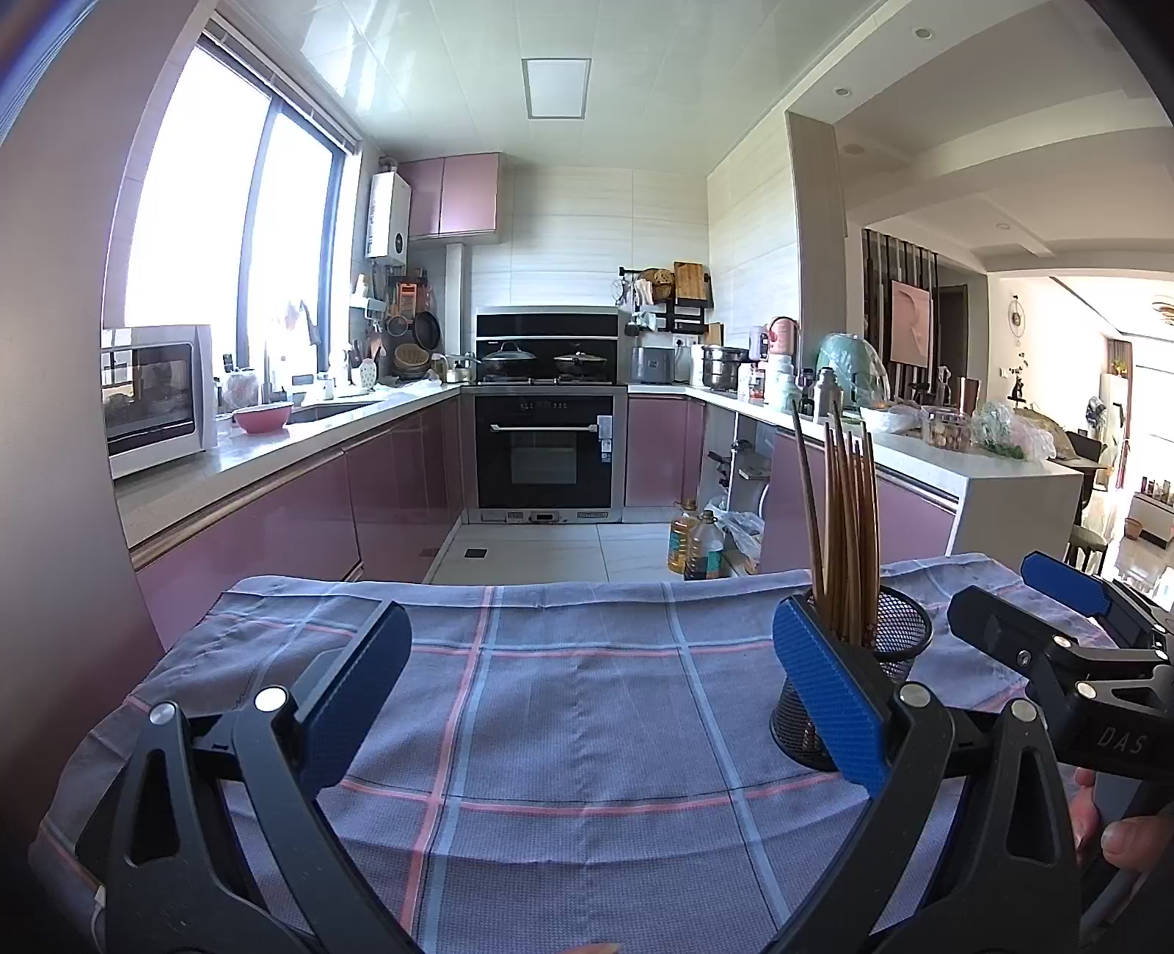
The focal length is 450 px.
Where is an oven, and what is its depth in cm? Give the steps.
Pixel: (545, 448)
Endpoints: (473, 453), (624, 453)
Span in pixels = 624 - 473 = 151 px
Real span ≈ 84.1 cm
Depth = focal length * real span / span in pixels = 450 * 84.1 / 151 = 250.6 cm
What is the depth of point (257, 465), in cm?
64.8
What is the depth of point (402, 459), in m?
1.525
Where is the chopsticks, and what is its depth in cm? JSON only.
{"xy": [844, 529], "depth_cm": 26.4}
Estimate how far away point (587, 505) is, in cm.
260.7
